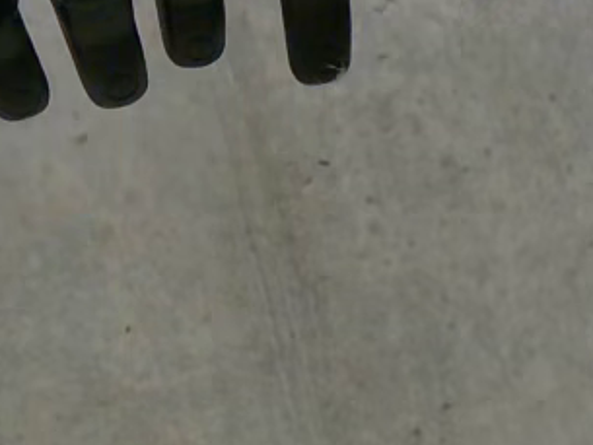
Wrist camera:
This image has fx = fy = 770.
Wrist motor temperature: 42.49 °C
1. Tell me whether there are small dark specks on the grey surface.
Yes, there are small dark specks scattered on the grey surface.
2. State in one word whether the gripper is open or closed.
Open
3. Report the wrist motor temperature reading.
The wrist motor temperature is 42.49 °C.
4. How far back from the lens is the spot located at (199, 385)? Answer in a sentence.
That's 67.6 cm.
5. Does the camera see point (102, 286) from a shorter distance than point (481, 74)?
yes
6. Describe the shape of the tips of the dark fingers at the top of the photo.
The finger tips are rounded.
